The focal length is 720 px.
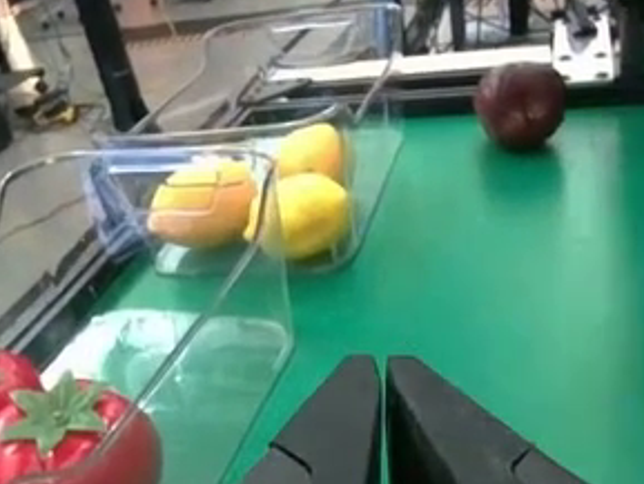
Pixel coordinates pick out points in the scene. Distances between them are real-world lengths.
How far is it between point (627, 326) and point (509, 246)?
3.99 inches

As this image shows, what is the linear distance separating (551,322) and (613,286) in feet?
0.151

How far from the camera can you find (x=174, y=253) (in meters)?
0.495

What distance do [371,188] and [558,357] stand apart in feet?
0.752

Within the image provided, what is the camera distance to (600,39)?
683 mm

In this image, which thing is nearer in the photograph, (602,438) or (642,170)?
(602,438)

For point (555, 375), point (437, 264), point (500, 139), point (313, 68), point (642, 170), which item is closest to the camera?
point (555, 375)

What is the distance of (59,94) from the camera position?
3.974 metres

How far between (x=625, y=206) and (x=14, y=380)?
372 millimetres

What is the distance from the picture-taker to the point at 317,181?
468 mm

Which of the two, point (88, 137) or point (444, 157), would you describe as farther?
point (88, 137)

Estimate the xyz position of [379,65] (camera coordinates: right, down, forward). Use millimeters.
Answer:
(59, -179, 742)

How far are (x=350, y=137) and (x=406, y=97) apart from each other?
156 mm

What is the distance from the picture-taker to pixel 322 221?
45.7 cm

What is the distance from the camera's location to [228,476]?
1.072 feet

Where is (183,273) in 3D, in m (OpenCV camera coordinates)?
(-0.094, 0.021, 0.489)

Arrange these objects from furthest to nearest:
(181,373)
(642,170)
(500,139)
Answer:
1. (500,139)
2. (642,170)
3. (181,373)

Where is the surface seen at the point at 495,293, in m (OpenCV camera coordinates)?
(0.099, 0.029, 0.412)

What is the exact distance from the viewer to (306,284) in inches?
17.89

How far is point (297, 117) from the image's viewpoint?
703 millimetres

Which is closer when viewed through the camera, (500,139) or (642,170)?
(642,170)

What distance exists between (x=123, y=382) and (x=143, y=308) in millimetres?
74

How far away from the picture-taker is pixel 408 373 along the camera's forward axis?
0.097 meters
